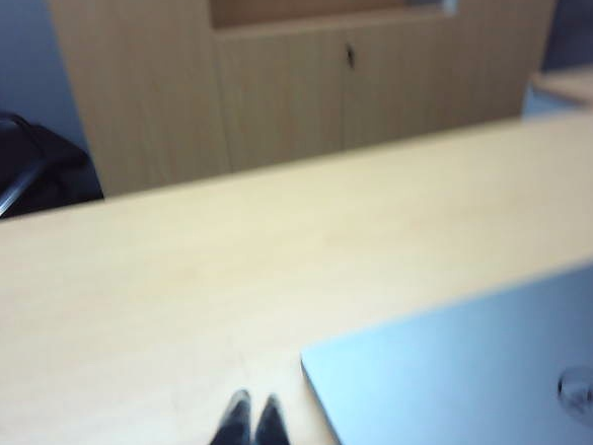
which one closer to camera, the point at (191, 364) or the point at (36, 83)? -> The point at (191, 364)
At what distance from the camera does the point at (380, 46) appear in metres? Roughly is fine. -> 1.9 metres
Judging by depth only, is the point at (125, 150) nearer to the viewer than the point at (499, 436)? -> Nope
What distance separates the point at (115, 82) from the point at (36, 83) in metres? Roughly is fine. -> 0.6 metres
I want to know how far the point at (304, 132) is from the camera. [metres] Roughly is fine. -> 2.0 metres
what depth is the point at (115, 82) at
[metres] Roughly is fine. -> 1.6 metres
Please determine how far apart the point at (125, 150) and the point at (191, 364) are. [metres] Roughly is fine. -> 1.6 metres
